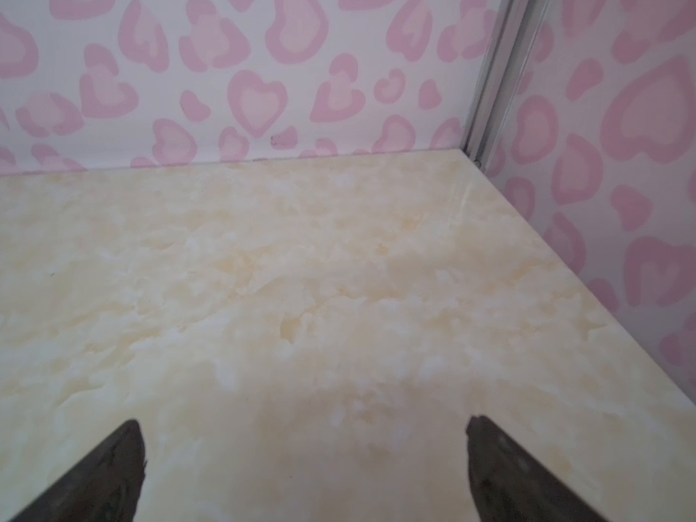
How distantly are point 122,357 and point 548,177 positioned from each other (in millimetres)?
433

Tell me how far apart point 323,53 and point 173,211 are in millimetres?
238

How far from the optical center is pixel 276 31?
13.48 inches

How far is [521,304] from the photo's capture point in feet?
0.89

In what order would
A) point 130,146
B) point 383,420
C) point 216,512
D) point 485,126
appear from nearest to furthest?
point 216,512, point 383,420, point 130,146, point 485,126

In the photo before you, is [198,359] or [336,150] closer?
[198,359]

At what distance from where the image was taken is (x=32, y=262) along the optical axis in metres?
0.25

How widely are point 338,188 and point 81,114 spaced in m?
0.32

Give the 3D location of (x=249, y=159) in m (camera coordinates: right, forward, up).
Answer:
(-0.137, 0.428, 0.130)

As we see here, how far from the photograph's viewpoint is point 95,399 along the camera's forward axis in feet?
0.60

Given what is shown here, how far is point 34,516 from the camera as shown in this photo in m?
0.06

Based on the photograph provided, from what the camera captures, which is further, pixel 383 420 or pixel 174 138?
pixel 174 138

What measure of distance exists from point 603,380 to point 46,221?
0.48 metres

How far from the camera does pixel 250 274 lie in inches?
10.42

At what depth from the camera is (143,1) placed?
0.30m

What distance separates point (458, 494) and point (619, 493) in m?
0.08

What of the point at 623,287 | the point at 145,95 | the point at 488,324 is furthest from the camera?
the point at 145,95

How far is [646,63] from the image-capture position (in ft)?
0.94

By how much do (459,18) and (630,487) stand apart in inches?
16.11

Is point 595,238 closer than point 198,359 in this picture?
No

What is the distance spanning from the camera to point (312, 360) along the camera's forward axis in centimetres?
21.7

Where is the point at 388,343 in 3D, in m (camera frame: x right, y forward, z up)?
(0.026, 0.233, -0.053)

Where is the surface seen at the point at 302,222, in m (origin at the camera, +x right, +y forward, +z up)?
(-0.046, 0.317, 0.036)
